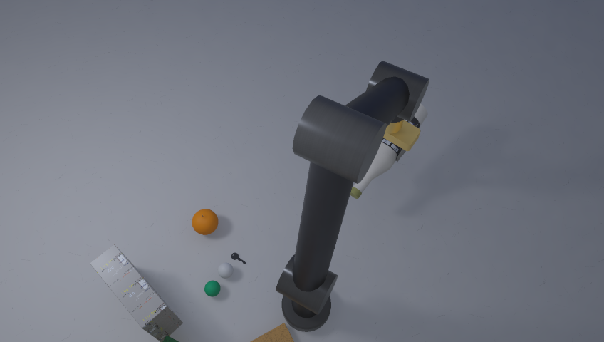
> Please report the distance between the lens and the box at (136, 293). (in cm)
98.8
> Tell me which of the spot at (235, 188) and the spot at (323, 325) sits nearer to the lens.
spot at (323, 325)
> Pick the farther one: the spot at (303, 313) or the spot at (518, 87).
spot at (518, 87)
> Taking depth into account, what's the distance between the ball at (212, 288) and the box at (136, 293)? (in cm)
19.1
